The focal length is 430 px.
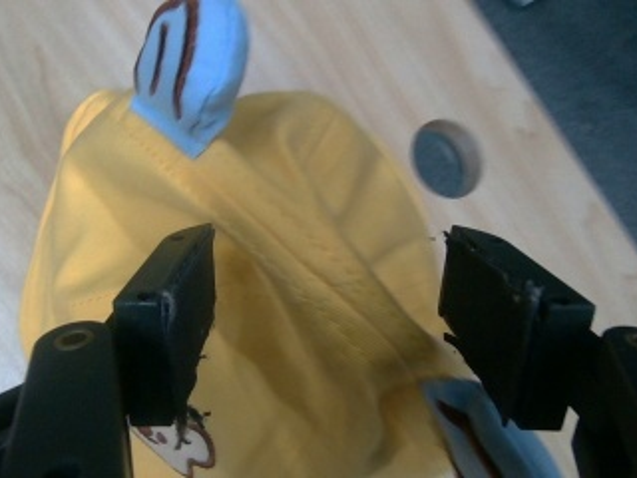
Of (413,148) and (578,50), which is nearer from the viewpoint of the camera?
(413,148)

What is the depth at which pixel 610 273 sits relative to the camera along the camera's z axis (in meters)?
0.291

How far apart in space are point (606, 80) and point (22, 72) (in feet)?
4.519

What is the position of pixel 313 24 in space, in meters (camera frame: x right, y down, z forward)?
(-0.003, -0.121, 0.245)

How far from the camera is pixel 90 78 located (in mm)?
202

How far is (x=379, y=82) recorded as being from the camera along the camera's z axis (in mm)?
254

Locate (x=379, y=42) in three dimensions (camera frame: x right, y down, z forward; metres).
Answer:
(0.035, -0.116, 0.258)

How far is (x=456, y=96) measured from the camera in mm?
270

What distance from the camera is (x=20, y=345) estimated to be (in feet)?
0.585

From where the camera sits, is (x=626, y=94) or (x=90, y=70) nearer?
(x=90, y=70)

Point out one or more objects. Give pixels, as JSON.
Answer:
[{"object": "yellow crown", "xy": [303, 261]}]

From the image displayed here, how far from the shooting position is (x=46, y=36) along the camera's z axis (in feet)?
0.648

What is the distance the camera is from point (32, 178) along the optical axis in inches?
7.41

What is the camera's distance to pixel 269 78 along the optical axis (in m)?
0.232

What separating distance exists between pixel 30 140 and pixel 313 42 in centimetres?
15.5

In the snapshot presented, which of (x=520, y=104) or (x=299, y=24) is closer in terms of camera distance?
(x=299, y=24)
